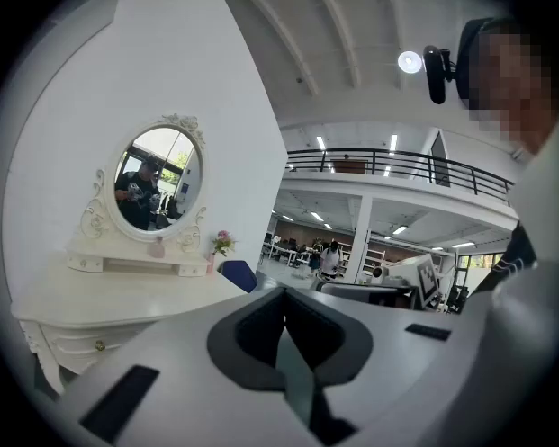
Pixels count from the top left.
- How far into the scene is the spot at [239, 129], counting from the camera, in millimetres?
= 879
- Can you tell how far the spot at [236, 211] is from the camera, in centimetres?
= 103.3
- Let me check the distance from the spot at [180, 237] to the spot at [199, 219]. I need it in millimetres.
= 158
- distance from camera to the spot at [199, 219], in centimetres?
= 77.6
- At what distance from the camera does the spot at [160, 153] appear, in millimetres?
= 539
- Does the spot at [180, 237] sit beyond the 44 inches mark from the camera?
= no
